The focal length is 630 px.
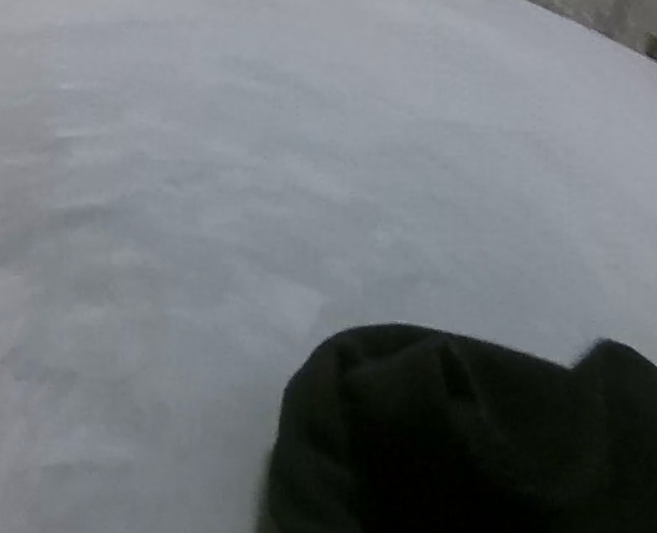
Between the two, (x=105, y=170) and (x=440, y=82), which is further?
(x=440, y=82)

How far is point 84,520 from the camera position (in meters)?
0.135

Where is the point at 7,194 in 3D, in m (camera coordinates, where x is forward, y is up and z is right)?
(0.232, 0.035, -0.130)

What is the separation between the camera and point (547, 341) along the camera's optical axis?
24.8 cm

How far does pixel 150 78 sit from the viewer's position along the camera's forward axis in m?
0.355

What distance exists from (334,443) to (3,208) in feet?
0.554

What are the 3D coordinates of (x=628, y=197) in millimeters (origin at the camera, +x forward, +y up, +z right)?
(427, 60, 219)

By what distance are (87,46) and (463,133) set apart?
0.258 m

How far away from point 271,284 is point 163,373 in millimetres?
61

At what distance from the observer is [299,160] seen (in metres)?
0.311

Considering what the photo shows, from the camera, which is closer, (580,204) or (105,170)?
(105,170)

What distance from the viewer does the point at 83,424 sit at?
157 mm

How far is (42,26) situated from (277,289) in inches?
12.74

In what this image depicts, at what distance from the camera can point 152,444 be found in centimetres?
15.9

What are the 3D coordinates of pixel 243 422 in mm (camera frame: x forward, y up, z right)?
(173, -44, -25)

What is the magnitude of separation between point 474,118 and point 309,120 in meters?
0.150

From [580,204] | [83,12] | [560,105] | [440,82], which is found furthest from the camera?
[560,105]

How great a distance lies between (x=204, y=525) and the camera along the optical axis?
14.4 centimetres

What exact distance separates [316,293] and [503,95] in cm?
37.2

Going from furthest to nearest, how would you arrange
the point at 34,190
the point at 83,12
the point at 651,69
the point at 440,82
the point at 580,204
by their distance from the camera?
the point at 651,69 → the point at 440,82 → the point at 83,12 → the point at 580,204 → the point at 34,190

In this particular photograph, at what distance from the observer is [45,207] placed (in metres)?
0.230

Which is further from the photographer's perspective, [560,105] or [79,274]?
[560,105]

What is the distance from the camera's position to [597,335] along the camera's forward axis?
0.263 metres
